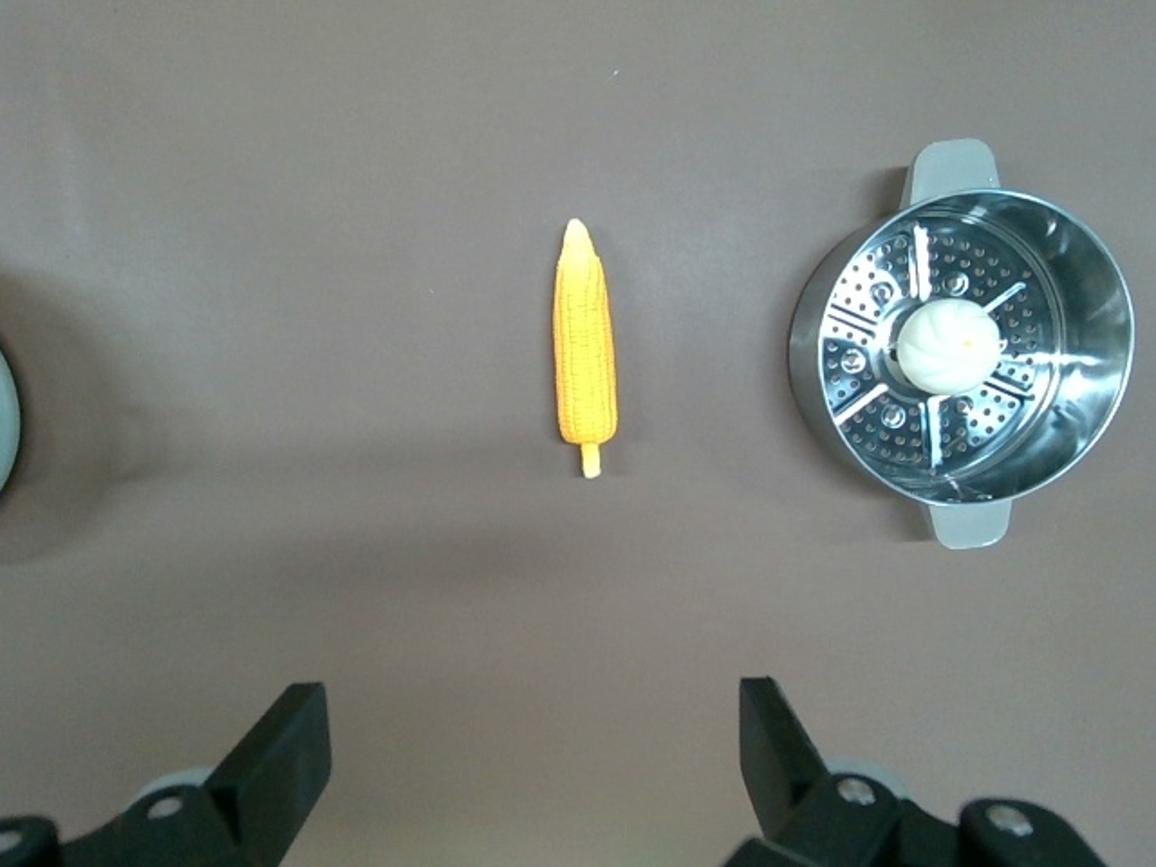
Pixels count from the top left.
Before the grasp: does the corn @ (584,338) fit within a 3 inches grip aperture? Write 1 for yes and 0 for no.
1
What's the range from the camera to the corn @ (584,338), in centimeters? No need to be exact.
56 centimeters
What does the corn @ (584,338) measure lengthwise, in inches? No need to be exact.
8 inches
